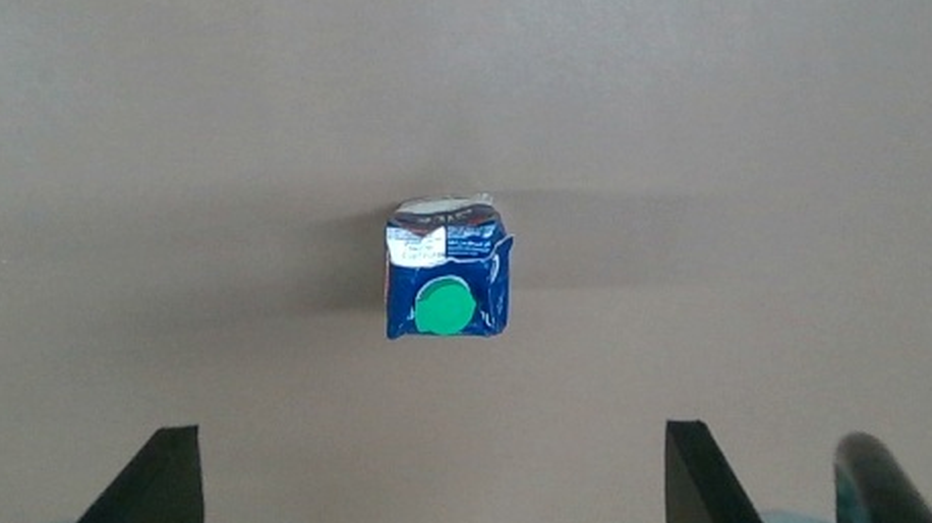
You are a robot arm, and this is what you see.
<question>How much more must the gripper move forward for its fingers to be level with the dark blue milk carton seen at column 446, row 243? No need to be exact. Tell me briefly.</question>
<answer>That'd be 279 millimeters.</answer>
<question>Is the robot's tool lined up with the dark blue milk carton seen at column 446, row 243, allowing 50 millimeters of error?</question>
<answer>Yes</answer>
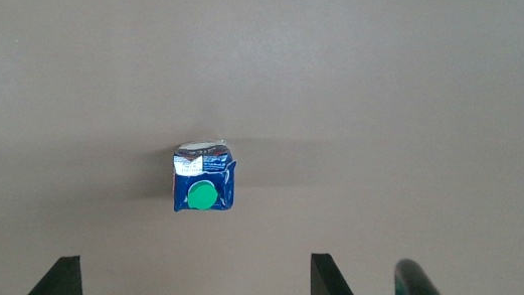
<question>How much more must the gripper move forward for its fingers to be level with the dark blue milk carton seen at column 204, row 163? No need to be exact. Tell me briefly.</question>
<answer>That'd be 280 millimeters.</answer>
<question>Is the robot's tool lined up with the dark blue milk carton seen at column 204, row 163, allowing 10 millimeters of error?</question>
<answer>No</answer>
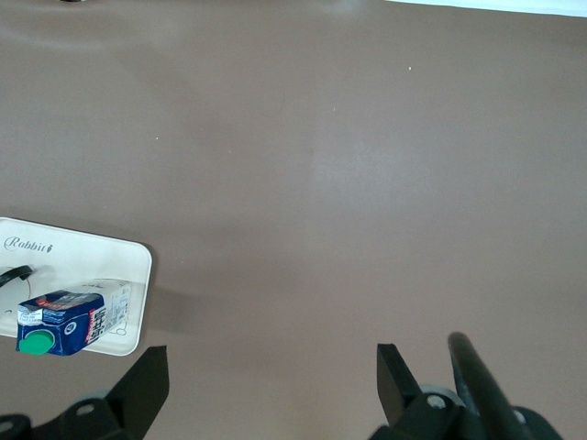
<question>How much more must the gripper move forward for its fingers to be level with the dark blue milk carton seen at column 61, row 321? No need to be exact. Tell me briefly.</question>
<answer>That'd be 240 millimeters.</answer>
